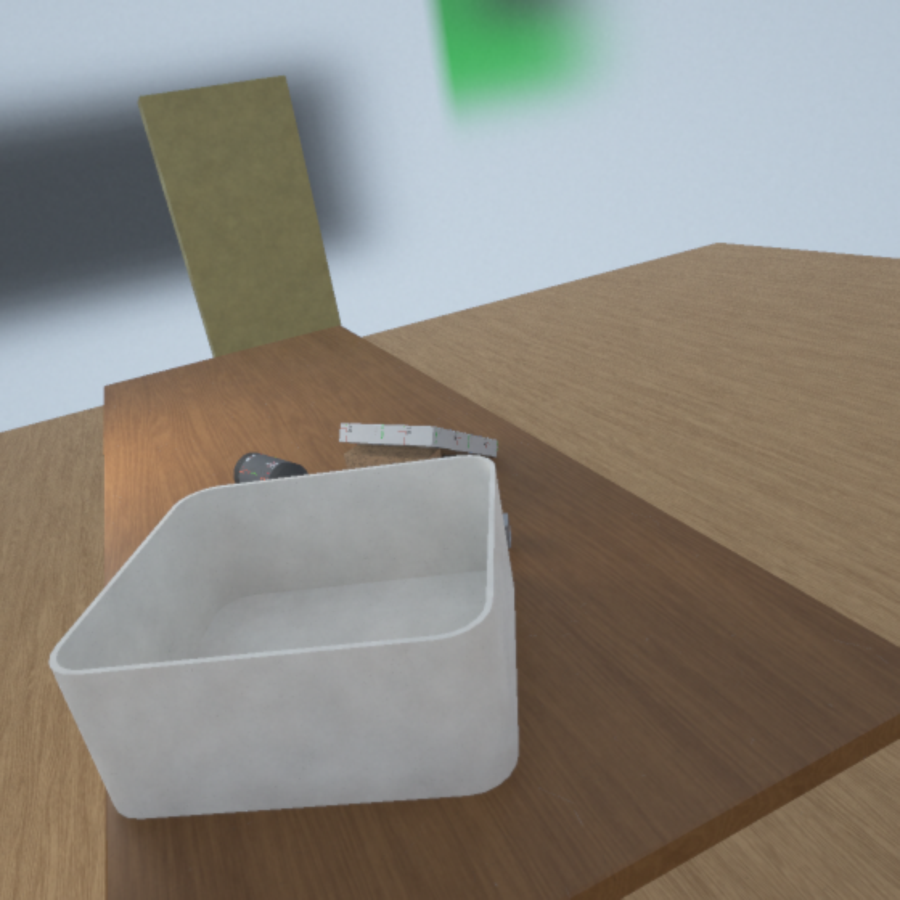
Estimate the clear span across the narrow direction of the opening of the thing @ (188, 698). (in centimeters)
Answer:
29.0
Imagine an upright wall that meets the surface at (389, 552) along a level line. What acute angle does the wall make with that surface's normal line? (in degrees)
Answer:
90
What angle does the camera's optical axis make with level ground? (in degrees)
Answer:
23
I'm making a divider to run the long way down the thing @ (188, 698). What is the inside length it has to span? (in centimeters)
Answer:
32.4
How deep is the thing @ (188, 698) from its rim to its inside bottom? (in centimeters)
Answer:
13.7
